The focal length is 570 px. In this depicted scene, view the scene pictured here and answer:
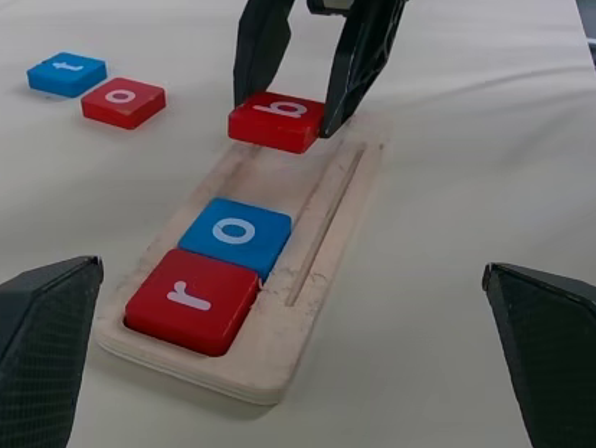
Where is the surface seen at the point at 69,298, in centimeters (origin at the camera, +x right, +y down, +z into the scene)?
(-3.5, 1.2, 8.4)

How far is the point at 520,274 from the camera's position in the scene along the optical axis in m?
0.098

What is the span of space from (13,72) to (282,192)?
19.9 centimetres

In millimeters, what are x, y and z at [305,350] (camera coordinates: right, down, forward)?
(2, 40, 174)

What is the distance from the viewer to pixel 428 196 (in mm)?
248

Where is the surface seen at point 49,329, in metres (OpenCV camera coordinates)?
(-0.034, 0.015, 0.075)

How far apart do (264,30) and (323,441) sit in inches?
7.09

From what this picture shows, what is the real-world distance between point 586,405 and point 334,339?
0.109m

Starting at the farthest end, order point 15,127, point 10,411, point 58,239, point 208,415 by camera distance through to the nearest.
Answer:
1. point 15,127
2. point 58,239
3. point 208,415
4. point 10,411

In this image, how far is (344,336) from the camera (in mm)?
180

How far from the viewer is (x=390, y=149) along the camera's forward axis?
0.916ft

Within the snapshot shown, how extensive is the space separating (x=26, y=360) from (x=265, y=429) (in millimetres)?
96

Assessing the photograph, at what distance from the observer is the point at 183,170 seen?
251mm

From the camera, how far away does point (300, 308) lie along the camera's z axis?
7.16 inches

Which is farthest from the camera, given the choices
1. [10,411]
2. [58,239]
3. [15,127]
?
[15,127]

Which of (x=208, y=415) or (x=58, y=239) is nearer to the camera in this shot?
(x=208, y=415)

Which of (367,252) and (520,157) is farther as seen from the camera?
(520,157)

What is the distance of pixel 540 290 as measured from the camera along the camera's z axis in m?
0.091

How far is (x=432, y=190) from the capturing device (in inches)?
9.92

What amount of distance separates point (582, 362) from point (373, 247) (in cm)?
14.4

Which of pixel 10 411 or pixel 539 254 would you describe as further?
pixel 539 254

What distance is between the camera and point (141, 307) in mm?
170

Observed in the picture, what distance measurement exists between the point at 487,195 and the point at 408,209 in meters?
0.039
